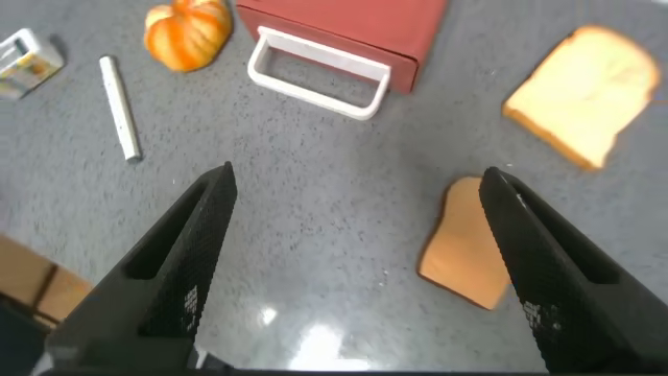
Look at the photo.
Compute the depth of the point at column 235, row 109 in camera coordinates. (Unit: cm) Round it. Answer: 41 centimeters
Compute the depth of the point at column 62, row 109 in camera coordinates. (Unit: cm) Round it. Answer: 44 centimeters
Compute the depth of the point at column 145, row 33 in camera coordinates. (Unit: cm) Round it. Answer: 44 centimeters
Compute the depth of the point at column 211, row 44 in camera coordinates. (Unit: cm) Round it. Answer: 40 centimeters
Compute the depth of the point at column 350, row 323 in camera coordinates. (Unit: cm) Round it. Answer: 35 centimeters
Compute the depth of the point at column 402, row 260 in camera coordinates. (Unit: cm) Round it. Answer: 36 centimeters
